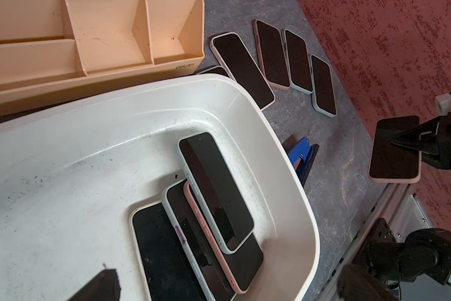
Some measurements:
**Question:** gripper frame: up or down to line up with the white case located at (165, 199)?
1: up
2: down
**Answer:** 2

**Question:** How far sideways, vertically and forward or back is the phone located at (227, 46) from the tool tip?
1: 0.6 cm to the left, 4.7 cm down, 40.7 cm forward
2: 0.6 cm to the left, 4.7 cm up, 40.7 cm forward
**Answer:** 2

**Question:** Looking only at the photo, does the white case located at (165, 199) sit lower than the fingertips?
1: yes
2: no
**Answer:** 2

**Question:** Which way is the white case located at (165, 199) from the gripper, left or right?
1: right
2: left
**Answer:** 2

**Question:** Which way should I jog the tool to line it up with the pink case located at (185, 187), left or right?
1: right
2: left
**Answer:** 2

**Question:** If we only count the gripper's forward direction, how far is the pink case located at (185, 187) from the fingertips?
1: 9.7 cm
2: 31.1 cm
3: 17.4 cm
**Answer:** 3

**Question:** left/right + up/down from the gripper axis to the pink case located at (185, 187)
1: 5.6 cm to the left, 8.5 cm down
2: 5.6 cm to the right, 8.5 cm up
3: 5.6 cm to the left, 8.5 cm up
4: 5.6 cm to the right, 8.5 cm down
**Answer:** 1

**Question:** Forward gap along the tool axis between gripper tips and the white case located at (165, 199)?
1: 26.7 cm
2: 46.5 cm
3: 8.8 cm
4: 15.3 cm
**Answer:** 4

